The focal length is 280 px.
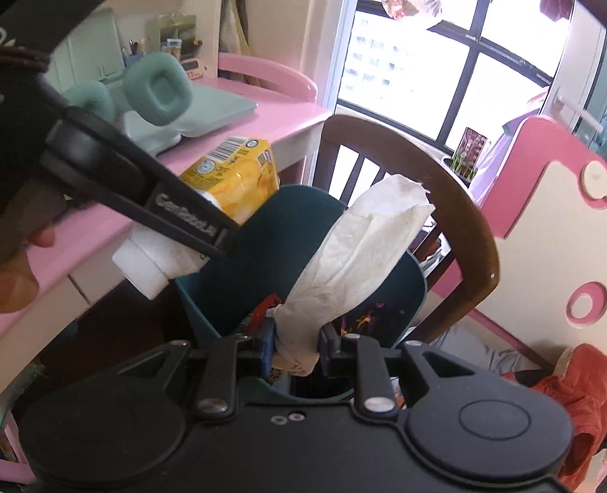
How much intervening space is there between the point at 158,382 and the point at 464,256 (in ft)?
1.25

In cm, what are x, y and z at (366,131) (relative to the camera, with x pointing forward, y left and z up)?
(48.1, -12.7, 23.5)

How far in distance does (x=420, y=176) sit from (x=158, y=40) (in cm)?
69.6

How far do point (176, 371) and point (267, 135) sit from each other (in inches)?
17.07

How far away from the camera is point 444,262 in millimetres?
396

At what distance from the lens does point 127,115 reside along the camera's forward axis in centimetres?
24.2

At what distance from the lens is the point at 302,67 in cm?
60.7

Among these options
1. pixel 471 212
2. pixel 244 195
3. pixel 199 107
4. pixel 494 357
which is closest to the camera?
pixel 244 195

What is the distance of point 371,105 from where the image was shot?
2.11m

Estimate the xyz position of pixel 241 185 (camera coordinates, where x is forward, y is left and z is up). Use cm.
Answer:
(17.6, 3.7, 4.6)

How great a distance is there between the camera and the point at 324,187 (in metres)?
0.62

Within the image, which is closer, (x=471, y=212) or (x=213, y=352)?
(x=213, y=352)

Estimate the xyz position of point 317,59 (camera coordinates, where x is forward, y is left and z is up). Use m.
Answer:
(0.606, -0.050, 0.517)

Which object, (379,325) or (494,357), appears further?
(494,357)

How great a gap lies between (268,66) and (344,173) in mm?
323

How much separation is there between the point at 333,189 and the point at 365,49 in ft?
6.48

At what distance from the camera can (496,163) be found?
996mm

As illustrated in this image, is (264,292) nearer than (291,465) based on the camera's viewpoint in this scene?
No

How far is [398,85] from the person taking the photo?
72.73 inches

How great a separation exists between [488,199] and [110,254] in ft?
1.94

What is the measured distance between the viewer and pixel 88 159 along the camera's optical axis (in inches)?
2.15

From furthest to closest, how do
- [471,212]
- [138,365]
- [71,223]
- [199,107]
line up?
1. [199,107]
2. [471,212]
3. [71,223]
4. [138,365]

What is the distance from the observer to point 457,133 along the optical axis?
176.4 cm
